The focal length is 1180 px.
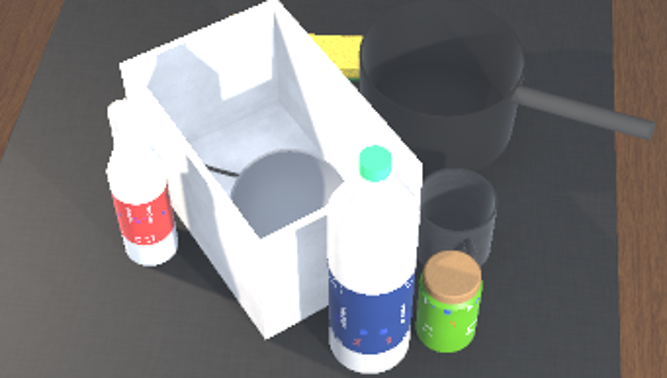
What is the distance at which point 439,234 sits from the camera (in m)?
1.30

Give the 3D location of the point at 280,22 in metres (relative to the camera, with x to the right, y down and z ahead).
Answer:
(-0.061, -0.194, 1.390)

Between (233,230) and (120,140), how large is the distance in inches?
5.78

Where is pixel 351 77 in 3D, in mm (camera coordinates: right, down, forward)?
(23, -145, 1537)

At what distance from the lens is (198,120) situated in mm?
1455

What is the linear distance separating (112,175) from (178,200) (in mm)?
129

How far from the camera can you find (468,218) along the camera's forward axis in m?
1.40

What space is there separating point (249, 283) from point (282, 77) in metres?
0.32

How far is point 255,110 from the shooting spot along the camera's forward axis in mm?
1503

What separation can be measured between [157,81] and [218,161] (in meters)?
0.14

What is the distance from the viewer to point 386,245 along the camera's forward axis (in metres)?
1.09

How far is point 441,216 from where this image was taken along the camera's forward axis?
1.40m

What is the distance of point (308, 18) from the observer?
1.62m

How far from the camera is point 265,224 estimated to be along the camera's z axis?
136.9 centimetres
